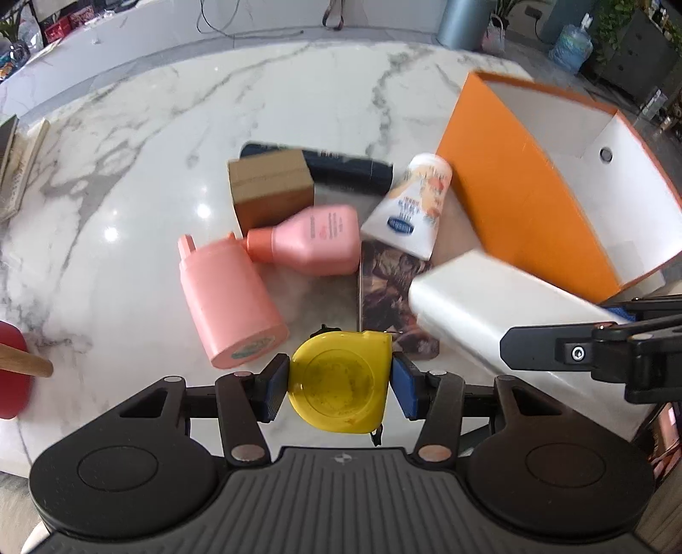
Relative to the camera, is the white box at (x=490, y=307) farther off than the spot at pixel (x=568, y=476)?
(A) Yes
(B) No
Answer: A
quick q: the lotion tube at (x=409, y=209) under 5.3 in from the cam?
(A) No
(B) Yes
Answer: A
Depth of the big pink bottle at (x=230, y=298) from the viewer?
(A) 15.6 in
(B) 73.9 in
(C) 7.2 in
(D) 34.0 in
Answer: C
Check which of the dark bottle at (x=341, y=168) and the small pink bottle at (x=316, y=243) is farther from the camera.
(A) the small pink bottle
(B) the dark bottle
Answer: B
Tell me which of the brown box at (x=269, y=188) and the spot at pixel (x=160, y=203) sits nearer to the lens.
(A) the spot at pixel (x=160, y=203)
(B) the brown box at (x=269, y=188)
Answer: B
I'd like the distance from the camera to the illustrated flat box at (x=388, y=290).
(A) 2.0 in
(B) 8.7 in
(C) 1.0 in
(D) 4.2 in
Answer: B
The spot at pixel (x=160, y=203) to the illustrated flat box at (x=388, y=290), how far?
(A) 13.7 in
(B) 21.3 in
(C) 8.8 in
Answer: C
